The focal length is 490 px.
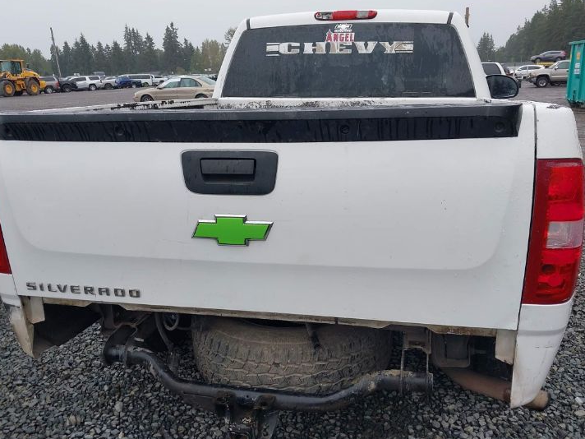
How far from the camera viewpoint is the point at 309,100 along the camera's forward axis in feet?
11.4

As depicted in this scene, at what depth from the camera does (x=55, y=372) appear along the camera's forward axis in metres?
3.20

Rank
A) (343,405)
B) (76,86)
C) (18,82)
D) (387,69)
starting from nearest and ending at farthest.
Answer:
(343,405) → (387,69) → (18,82) → (76,86)

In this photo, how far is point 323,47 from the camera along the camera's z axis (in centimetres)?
362

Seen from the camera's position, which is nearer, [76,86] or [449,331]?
[449,331]

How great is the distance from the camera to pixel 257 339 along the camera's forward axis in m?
2.26

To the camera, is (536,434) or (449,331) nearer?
(449,331)

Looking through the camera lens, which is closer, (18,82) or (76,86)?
(18,82)

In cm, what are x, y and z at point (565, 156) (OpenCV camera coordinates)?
(94, -22, 169)

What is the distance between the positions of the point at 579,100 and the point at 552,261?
20100 millimetres

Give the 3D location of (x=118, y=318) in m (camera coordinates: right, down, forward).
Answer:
(-0.91, 0.52, 2.57)

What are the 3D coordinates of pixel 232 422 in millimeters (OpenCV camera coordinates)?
(-250, 849, 2066)

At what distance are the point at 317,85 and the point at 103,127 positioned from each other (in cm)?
199

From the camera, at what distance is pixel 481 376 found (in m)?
2.20

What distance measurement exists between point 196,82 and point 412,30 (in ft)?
75.2

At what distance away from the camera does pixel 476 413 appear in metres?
2.75

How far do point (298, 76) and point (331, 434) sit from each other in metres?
2.44

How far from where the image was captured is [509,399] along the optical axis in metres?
2.00

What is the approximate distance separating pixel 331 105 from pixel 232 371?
1.82 m

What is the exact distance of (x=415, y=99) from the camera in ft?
10.5

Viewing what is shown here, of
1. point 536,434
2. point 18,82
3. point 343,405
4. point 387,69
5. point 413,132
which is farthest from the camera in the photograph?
point 18,82

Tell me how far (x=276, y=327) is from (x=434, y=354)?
721mm

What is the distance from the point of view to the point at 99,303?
93.9 inches
